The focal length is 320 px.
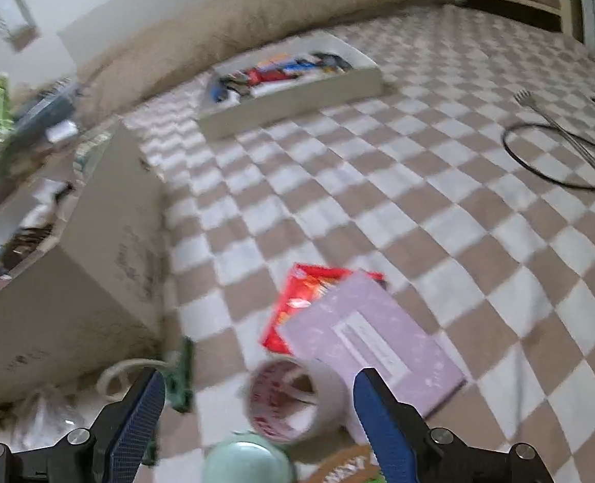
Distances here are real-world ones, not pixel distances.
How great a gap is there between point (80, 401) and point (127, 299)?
10.8 centimetres

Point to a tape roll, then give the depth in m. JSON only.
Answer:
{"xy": [294, 399], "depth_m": 0.158}

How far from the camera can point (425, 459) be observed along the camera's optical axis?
59 millimetres

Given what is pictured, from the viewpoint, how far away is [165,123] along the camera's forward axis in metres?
0.569

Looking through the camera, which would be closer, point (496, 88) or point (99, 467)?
point (99, 467)

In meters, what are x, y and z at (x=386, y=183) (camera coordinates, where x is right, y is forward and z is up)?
(0.077, 0.267, 0.052)

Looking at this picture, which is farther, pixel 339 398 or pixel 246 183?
pixel 246 183

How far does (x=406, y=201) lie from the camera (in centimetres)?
24.6

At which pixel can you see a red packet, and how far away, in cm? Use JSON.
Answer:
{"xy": [304, 291], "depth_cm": 20.2}

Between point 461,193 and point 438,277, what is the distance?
0.091 meters

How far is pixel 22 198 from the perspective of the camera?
315 millimetres

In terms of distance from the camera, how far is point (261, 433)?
134mm

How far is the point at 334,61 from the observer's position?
0.536 m

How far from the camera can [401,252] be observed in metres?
0.212

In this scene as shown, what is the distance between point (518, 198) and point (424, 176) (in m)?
0.087

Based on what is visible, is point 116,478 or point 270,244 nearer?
point 116,478

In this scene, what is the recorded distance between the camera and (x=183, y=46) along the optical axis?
2.449ft

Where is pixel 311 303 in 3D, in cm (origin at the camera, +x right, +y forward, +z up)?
(0.9, 18.5, -3.6)

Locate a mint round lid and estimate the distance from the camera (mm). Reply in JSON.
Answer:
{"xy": [248, 481], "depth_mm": 119}

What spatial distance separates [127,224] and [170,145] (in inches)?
11.38
